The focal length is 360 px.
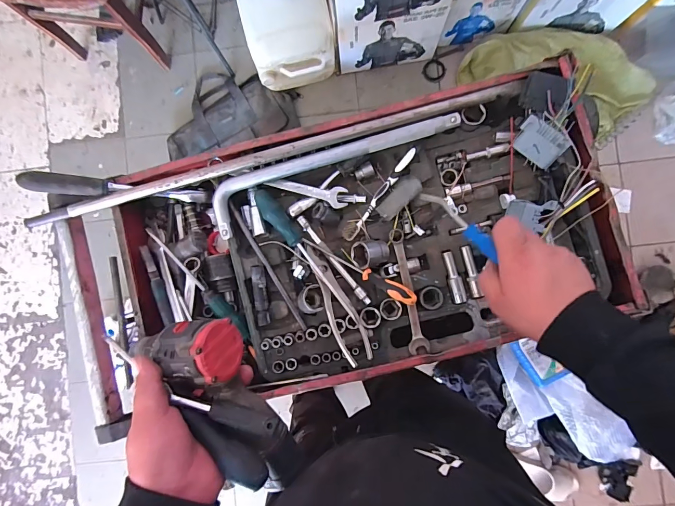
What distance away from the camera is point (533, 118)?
0.494 meters

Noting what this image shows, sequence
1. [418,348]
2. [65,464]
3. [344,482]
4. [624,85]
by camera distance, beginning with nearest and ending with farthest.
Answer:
[344,482] < [418,348] < [624,85] < [65,464]

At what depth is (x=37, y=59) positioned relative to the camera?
4.577 feet

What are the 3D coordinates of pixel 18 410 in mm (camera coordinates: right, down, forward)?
(-1204, 594, 1372)

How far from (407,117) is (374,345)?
33.6cm

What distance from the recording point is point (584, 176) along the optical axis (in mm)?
501

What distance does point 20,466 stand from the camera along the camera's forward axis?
1.349 m

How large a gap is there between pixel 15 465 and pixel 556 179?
6.384 ft

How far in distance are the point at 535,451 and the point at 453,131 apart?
48.99 inches

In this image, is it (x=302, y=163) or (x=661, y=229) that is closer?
(x=302, y=163)

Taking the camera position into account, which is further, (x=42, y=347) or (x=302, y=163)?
(x=42, y=347)

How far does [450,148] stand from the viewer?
566mm

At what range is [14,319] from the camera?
54.47 inches

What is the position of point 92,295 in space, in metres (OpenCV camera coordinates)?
(-0.374, 0.064, 0.555)

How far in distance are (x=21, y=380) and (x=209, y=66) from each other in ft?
4.559

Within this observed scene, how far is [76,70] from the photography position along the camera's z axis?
138.4 cm

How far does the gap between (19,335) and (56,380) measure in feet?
0.731

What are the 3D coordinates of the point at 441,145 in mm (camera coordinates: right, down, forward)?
(163, -168, 562)

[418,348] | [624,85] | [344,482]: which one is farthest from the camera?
[624,85]

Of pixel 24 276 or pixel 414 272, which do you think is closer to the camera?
pixel 414 272

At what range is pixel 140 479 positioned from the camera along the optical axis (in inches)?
11.93

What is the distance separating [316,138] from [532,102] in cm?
30.9

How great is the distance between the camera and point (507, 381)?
115.9 centimetres
